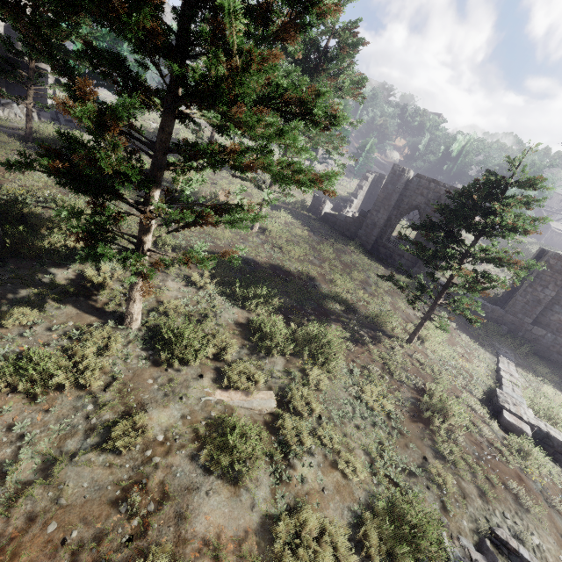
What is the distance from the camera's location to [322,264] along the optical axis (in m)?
15.7

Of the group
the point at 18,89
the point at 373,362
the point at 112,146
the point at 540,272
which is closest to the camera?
the point at 112,146

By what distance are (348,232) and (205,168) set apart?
55.3 feet

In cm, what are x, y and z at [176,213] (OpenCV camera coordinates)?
(-187, -120, 501)

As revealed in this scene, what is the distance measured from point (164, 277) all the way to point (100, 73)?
5.75 metres

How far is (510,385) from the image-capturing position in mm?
12352

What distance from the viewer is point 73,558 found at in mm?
3789

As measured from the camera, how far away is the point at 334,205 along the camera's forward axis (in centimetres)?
2725

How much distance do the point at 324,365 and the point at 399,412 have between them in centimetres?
269

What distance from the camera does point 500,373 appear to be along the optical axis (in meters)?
13.1

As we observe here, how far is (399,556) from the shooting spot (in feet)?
17.7

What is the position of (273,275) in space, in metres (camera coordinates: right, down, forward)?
(-0.34, -0.26, 12.95)

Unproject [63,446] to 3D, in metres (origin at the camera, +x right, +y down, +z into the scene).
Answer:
(-3.76, 2.86, 4.86)

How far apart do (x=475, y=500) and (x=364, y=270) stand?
39.3 ft

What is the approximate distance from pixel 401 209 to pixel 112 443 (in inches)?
809

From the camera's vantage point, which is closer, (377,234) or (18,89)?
(377,234)

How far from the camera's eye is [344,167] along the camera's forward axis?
1555 cm

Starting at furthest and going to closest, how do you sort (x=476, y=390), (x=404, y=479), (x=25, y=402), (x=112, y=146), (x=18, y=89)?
(x=18, y=89), (x=476, y=390), (x=404, y=479), (x=25, y=402), (x=112, y=146)

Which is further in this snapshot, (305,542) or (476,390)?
(476,390)

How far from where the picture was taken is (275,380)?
25.4ft

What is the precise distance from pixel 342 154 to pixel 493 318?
1441 centimetres

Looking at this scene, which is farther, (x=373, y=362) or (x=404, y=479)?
(x=373, y=362)

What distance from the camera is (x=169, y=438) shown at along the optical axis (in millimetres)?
5461
